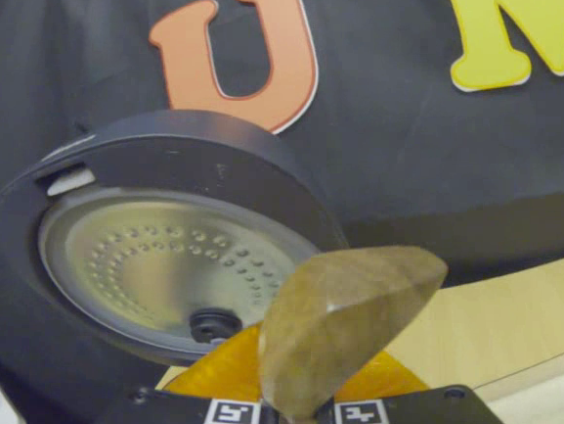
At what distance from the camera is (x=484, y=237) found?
17.23 inches

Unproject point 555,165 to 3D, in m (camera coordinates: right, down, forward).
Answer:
(0.388, -0.069, 0.329)

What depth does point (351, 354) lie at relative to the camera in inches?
2.75

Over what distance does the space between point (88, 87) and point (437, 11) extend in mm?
663

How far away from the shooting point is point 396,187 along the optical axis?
443mm

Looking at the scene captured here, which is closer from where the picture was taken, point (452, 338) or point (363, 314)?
point (363, 314)

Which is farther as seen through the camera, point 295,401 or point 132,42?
point 132,42

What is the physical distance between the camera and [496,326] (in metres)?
0.374

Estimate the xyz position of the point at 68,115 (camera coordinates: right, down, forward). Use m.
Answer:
(-0.474, -0.237, 0.566)

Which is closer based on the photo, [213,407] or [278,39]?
[213,407]

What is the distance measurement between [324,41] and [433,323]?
1.653ft

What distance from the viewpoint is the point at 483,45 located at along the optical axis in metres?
0.304

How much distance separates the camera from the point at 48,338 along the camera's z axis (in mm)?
567

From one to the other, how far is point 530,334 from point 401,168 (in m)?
0.349

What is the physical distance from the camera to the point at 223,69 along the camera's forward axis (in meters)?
0.463

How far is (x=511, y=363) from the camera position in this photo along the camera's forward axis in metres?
0.300

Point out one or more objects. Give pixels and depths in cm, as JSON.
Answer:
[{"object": "wooden spoon", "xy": [343, 317], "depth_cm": 6.8}]

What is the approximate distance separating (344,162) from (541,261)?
0.420 m
